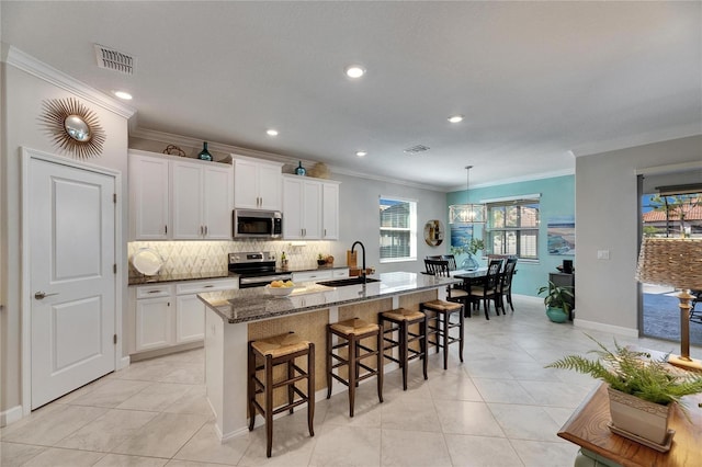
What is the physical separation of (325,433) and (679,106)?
184 inches

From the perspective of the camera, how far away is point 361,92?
2789mm

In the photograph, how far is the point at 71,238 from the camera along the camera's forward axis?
2.73 m

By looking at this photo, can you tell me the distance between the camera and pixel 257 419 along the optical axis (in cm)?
226

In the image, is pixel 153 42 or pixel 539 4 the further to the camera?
pixel 153 42

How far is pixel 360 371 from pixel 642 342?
156 inches

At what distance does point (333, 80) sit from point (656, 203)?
4672 millimetres

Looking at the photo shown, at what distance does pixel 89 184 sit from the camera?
9.46 ft

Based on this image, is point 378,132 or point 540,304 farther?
point 540,304

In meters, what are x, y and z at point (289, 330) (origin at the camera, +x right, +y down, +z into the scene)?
(-0.51, 0.79, 2.46)

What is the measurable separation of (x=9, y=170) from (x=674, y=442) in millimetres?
4109

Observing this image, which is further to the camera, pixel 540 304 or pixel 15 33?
pixel 540 304

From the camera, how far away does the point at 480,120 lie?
3.42 meters

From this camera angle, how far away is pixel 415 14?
1823 millimetres

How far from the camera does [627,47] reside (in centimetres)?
214

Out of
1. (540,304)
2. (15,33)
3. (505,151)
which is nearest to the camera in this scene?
(15,33)

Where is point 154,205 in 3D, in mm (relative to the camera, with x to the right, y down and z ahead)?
(-2375, -337, 3631)

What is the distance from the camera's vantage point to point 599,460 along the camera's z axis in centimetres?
107

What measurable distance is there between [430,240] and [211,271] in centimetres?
519

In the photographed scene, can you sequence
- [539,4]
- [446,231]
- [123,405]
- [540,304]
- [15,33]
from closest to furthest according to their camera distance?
[539,4], [15,33], [123,405], [540,304], [446,231]

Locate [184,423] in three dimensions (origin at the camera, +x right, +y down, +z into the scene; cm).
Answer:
(-126, 144, 229)

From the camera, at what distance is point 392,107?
3.12m

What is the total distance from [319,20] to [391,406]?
2904mm
